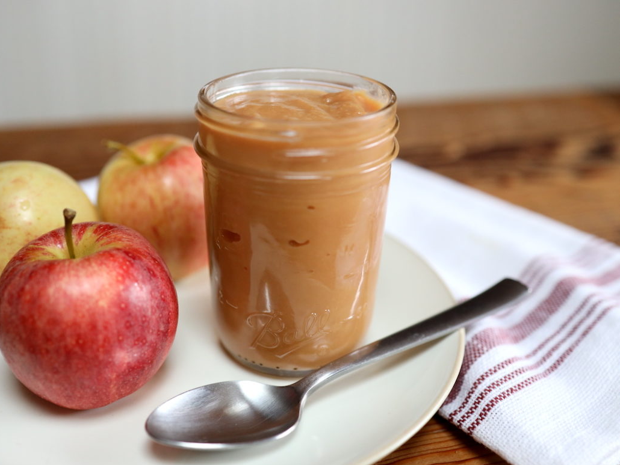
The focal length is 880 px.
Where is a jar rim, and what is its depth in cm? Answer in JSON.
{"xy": [297, 82], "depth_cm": 33.8}
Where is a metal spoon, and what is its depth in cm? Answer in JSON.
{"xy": [286, 402], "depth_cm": 29.7}
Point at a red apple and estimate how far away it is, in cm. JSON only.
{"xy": [85, 314], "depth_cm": 28.6}
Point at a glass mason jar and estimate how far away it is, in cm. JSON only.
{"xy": [294, 219], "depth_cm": 29.5}
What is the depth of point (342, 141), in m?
0.286
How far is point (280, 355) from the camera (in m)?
0.320
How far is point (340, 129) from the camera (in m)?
0.284
